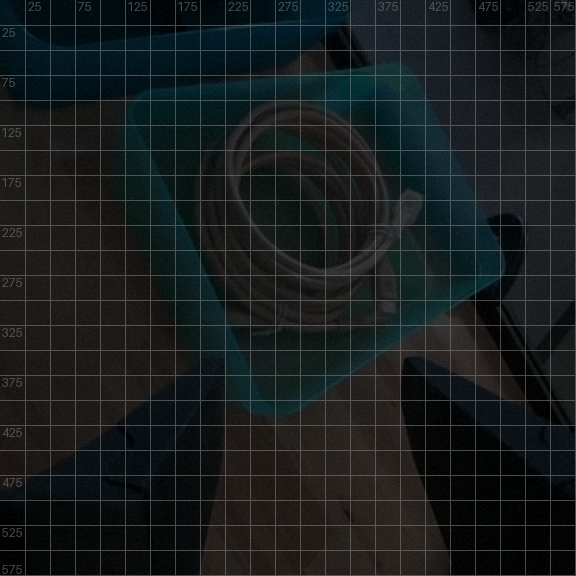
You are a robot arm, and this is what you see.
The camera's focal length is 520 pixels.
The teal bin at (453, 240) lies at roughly 17.0 in from the camera.
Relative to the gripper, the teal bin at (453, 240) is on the right.
